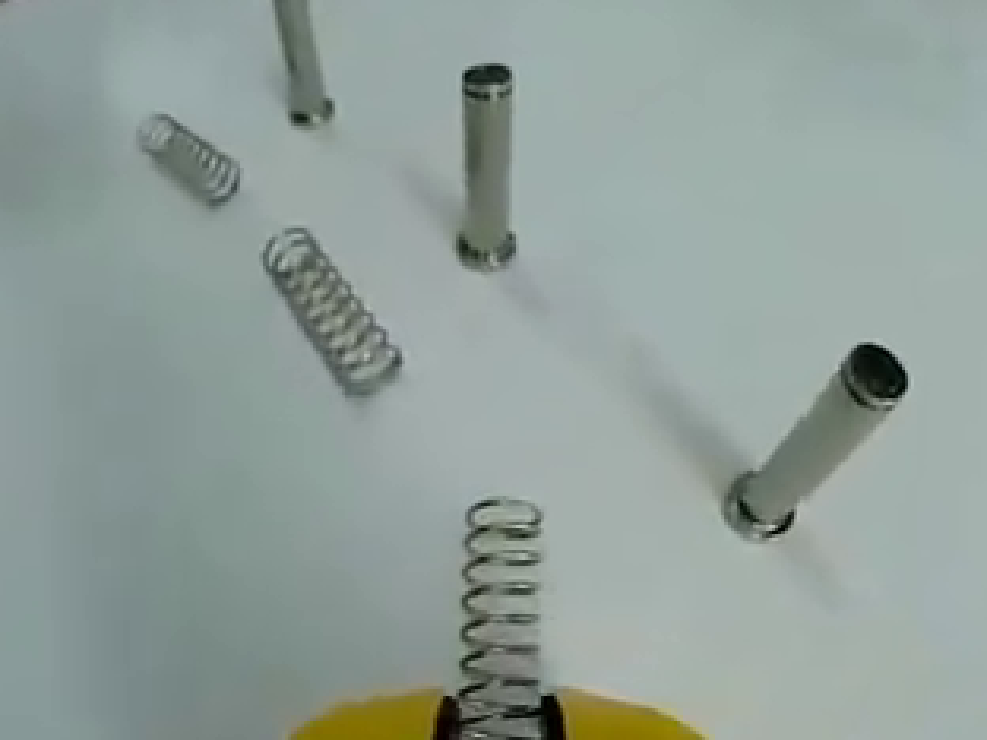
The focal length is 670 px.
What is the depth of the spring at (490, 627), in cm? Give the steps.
Real size ~ 1.6 cm
Opposite edges: (460, 627), (539, 627)
Apparent size = 539 - 460 = 79 px
Depth = focal length * real size / apparent size = 670 * 1.6 / 79 = 13.6 cm
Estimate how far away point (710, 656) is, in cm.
12.7
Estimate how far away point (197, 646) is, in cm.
12.8
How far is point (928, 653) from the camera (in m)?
0.123
